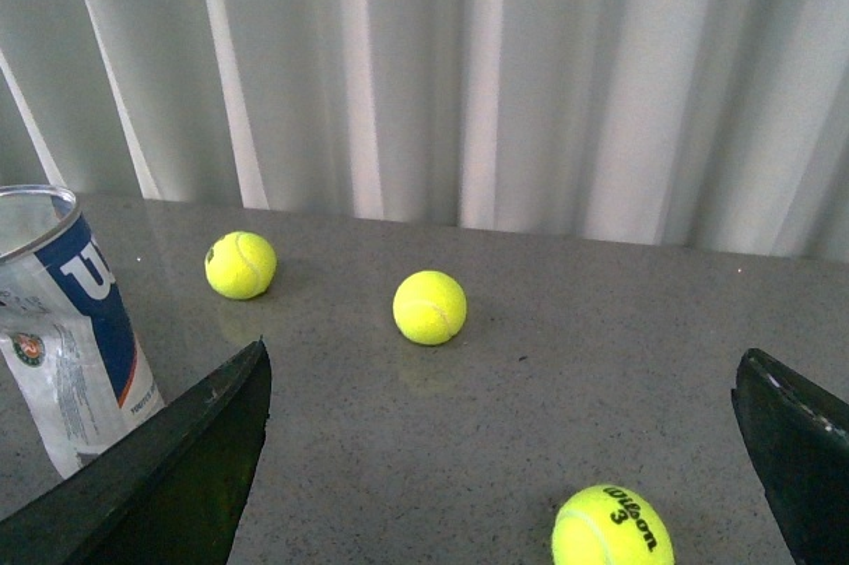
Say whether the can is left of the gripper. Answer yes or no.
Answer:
yes
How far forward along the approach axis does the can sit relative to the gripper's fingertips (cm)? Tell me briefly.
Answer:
15.1 centimeters in the pointing direction.
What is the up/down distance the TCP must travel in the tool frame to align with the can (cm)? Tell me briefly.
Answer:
Target offset 14.2 centimeters down.
